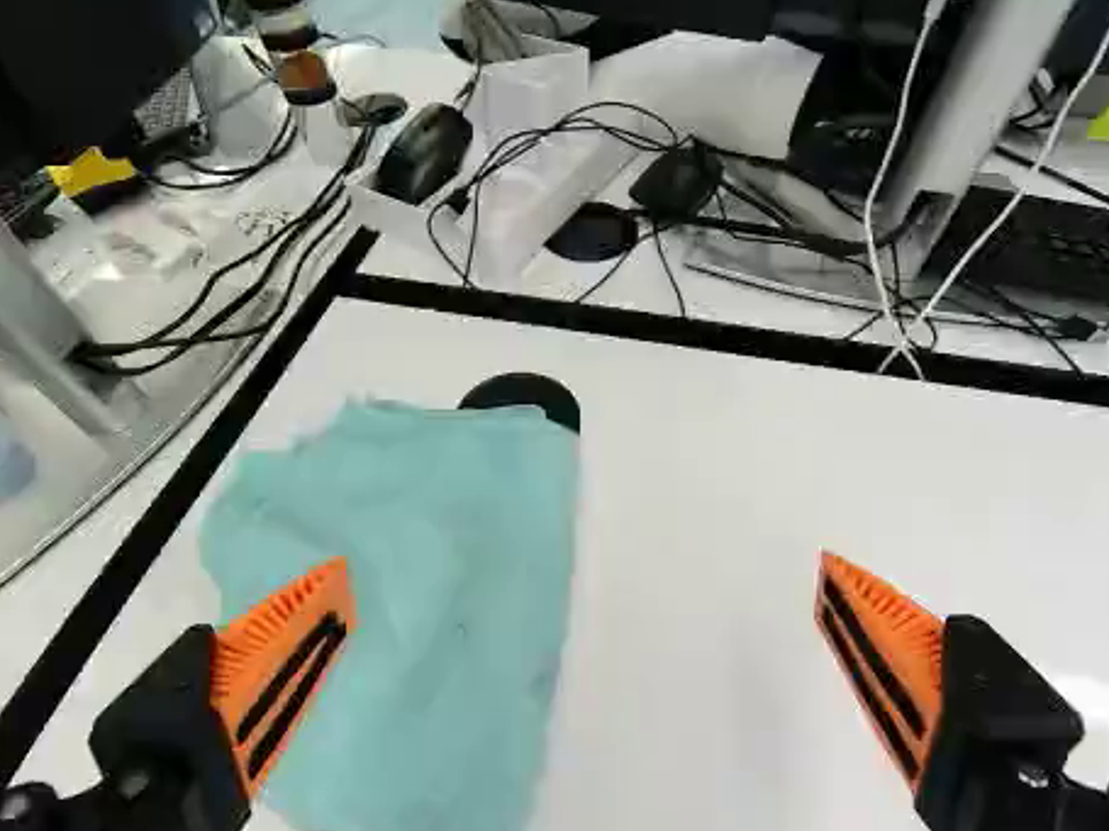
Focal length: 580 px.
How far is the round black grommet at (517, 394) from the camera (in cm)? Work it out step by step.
Real size ~ 7.5 cm
Opposite edges: (476, 386), (578, 407)
Size in the image = sqrt((578 - 476)**2 + (407 - 386)**2) = 104 px
Depth = focal length * real size / size in the image = 580 * 7.5 / 104 = 41.8 cm
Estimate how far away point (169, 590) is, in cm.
32.6
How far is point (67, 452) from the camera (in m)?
0.404
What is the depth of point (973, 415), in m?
0.402
